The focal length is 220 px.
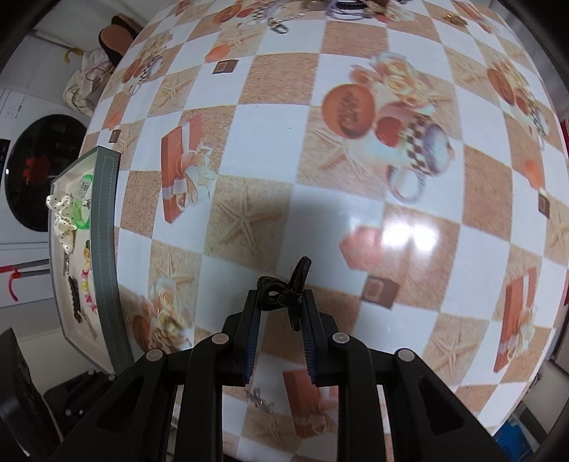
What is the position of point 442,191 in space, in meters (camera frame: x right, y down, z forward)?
(0.116, -0.036, 0.120)

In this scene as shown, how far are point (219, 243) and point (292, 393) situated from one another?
140mm

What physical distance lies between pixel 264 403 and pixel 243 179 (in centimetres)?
19.6

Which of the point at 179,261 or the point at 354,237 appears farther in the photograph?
the point at 179,261

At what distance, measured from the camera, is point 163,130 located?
182mm

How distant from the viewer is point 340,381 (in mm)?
61

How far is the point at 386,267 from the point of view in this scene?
134 millimetres

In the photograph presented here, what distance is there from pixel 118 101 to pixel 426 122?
38.4cm

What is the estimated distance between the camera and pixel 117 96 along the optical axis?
0.211 metres

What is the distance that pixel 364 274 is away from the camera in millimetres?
138

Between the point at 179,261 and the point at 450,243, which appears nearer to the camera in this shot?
the point at 450,243

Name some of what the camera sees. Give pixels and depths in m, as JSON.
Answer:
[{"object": "black hair clip", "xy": [284, 295], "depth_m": 0.118}, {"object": "tray", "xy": [105, 227], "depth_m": 0.192}]

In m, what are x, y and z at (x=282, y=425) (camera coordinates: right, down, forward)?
(0.004, 0.177, 0.157)

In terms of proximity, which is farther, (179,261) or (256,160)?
(179,261)

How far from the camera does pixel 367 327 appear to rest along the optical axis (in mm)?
138

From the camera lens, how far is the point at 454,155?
0.115 metres

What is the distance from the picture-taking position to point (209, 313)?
171 mm

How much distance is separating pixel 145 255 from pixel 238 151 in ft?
0.446
